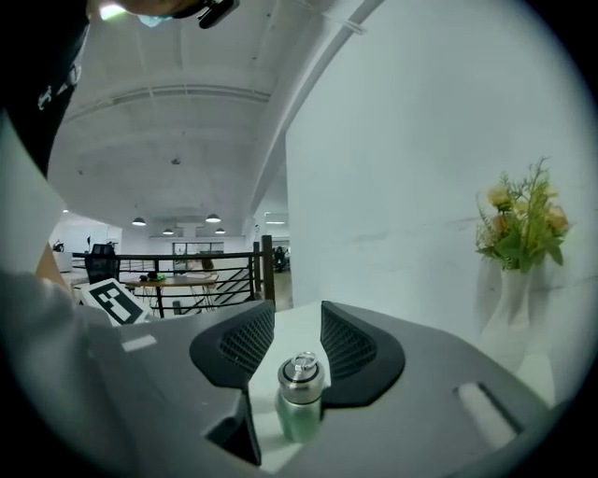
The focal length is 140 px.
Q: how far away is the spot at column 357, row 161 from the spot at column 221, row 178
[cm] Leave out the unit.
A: 466.8
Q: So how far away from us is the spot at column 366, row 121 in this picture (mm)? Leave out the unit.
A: 408
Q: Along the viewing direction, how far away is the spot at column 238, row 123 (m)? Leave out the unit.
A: 2.188
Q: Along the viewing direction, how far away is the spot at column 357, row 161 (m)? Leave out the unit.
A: 0.474
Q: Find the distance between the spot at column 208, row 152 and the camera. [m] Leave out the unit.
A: 2.780
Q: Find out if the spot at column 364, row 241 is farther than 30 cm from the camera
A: Yes
